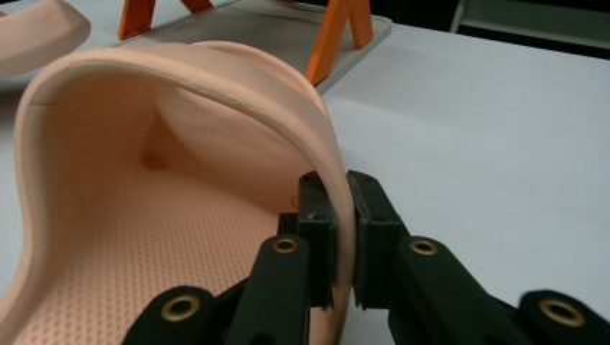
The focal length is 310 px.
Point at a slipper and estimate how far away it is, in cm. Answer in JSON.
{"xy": [135, 224], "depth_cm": 11.8}
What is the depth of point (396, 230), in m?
0.07
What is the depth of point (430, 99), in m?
0.28
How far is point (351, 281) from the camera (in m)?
0.08
